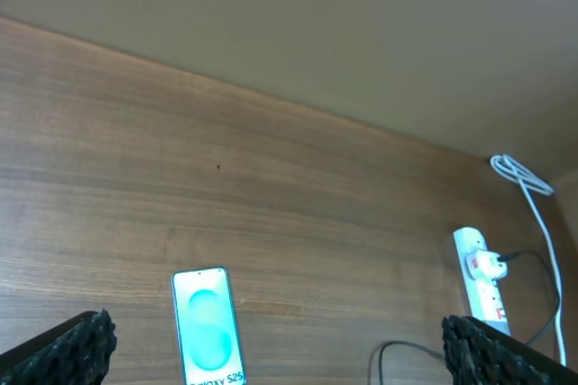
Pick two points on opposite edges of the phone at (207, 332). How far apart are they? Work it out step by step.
Physical size ≈ 6.9 cm
Edges: (178, 337), (237, 328)
Size in pixels = √((237 − 178)² + (337 − 328)²) = 60 px
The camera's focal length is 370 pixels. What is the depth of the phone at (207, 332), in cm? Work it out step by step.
Depth = focal length × physical size ÷ size in pixels = 370 × 6.9 ÷ 60 = 42.5 cm
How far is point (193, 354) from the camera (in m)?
0.42
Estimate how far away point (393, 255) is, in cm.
62.1
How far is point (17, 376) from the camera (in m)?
0.07
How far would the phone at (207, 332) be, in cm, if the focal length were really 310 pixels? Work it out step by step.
Depth = focal length × physical size ÷ size in pixels = 310 × 6.9 ÷ 60 = 35.6 cm
